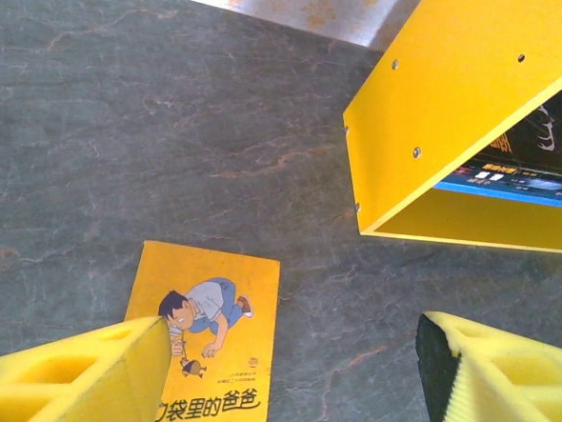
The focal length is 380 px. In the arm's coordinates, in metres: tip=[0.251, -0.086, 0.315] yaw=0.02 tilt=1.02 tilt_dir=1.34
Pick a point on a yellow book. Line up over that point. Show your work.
Yellow book: pixel (214, 297)
Where the gripper would land: (177, 387)
Gap right in the picture: about 0.026 m
Gap up in the picture: about 0.083 m
Picture right, in the arm's axes = (cos(yaw), sin(yaw)) = (cos(0.02), sin(0.02)) = (1.000, 0.020)
Picture up, in the arm's axes = (-sin(yaw), cos(yaw)) = (-0.020, 1.000)
Move = gap right * picture right + gap up * picture up = 0.026 * (1.000, 0.020) + 0.083 * (-0.020, 1.000) = (0.024, 0.084) m
New position = tip + move = (0.251, -0.086) + (0.024, 0.084) = (0.275, -0.002) m
Distance to move = sqrt(0.024^2 + 0.084^2) = 0.087 m
Already lined up (within 0.02 m)? 0.087 >= 0.02, so no
